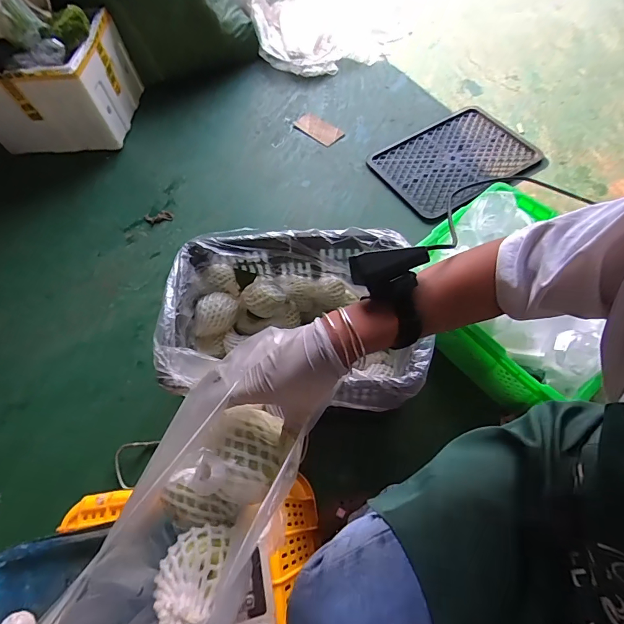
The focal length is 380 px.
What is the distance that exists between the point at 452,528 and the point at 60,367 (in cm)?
103.3

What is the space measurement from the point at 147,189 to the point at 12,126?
54.1 cm

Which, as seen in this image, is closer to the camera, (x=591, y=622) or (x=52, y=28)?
(x=591, y=622)

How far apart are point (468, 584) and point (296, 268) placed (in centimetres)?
67.9

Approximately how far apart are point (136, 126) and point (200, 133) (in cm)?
32.6

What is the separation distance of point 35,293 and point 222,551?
111.2 centimetres

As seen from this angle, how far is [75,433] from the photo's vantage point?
0.945 m

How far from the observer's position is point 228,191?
1.362 m

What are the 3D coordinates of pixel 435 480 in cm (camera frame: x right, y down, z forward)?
(14.6, 20.0, 45.1)

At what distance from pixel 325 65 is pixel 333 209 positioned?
790mm

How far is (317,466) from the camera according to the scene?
111.6cm

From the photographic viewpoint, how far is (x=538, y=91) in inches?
56.83

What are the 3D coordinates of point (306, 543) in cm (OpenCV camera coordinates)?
(-1.0, 44.7, 73.5)

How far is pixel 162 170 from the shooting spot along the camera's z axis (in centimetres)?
140.1

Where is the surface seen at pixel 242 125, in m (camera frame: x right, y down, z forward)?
(-0.274, -0.739, 1.514)

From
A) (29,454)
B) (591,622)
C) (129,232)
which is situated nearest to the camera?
(591,622)

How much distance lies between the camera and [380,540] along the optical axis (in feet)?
1.282

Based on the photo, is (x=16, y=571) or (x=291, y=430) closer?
(x=291, y=430)

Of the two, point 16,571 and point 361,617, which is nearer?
point 361,617

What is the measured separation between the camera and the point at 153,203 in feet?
4.223

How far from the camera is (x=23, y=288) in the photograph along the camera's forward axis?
45.39 inches

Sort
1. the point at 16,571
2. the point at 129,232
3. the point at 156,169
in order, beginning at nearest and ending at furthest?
the point at 16,571 < the point at 129,232 < the point at 156,169

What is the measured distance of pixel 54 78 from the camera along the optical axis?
123.2 cm
